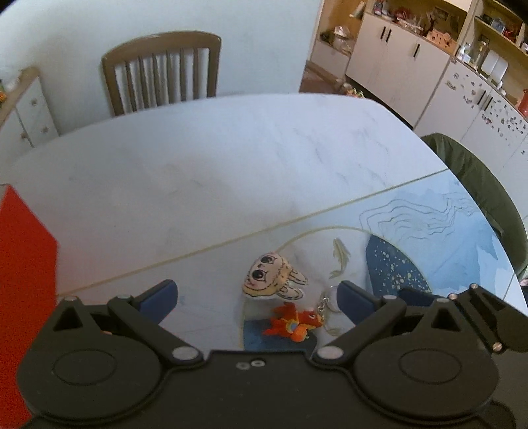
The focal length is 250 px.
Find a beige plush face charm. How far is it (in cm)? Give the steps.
Position in the image: (271, 278)
Endpoints: (249, 270), (299, 286)
Apparent size = √((299 − 249)² + (286 − 270)²) = 52 px
Real size ≈ 4.6 cm
Distance from the camera = focal length × real size ÷ apparent size = 250 × 4.6 ÷ 52 = 22.1 cm
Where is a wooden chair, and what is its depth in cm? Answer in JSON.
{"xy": [162, 69], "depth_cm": 74.4}
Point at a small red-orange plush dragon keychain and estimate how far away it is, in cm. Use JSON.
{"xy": [294, 324], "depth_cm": 20.0}
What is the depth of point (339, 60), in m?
2.00
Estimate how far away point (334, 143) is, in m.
0.37
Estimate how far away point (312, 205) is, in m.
0.29
